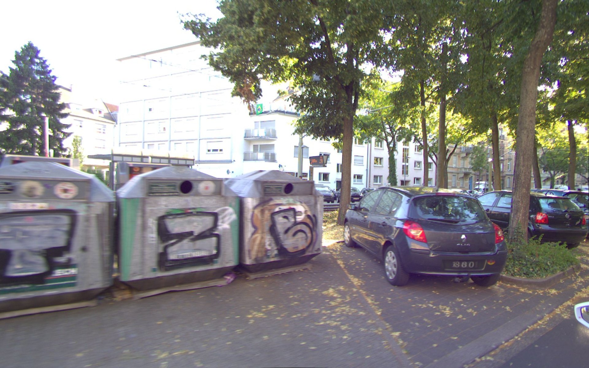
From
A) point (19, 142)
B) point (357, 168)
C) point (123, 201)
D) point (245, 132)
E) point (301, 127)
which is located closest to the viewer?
point (123, 201)

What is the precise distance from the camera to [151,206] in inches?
146

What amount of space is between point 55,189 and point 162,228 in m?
1.16

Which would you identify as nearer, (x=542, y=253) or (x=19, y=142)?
(x=542, y=253)

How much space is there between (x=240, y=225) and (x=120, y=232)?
4.99 ft

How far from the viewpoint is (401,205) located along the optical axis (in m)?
4.60

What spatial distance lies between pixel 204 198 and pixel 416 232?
9.98 ft

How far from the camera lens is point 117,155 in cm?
1484

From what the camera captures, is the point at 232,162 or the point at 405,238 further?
the point at 232,162

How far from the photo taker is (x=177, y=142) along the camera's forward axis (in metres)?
40.8

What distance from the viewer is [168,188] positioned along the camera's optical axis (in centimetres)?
388

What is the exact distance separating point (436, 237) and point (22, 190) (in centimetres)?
496

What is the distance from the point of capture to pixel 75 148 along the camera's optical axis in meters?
49.7

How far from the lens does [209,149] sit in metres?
38.6

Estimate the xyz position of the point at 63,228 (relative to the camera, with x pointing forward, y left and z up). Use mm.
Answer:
(3205, 2479, -426)

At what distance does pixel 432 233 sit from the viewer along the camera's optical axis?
429 centimetres

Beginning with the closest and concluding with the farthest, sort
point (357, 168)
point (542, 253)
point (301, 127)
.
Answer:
point (542, 253), point (301, 127), point (357, 168)

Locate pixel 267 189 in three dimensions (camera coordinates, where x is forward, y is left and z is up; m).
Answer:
(4.63, 0.45, -0.05)

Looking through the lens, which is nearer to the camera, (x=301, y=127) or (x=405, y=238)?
(x=405, y=238)

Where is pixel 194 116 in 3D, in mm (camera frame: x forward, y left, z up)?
(39430, 13358, 8675)

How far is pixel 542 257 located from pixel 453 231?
3.04 metres

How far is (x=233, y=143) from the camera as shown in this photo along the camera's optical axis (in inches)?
1476

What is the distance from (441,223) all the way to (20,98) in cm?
3742
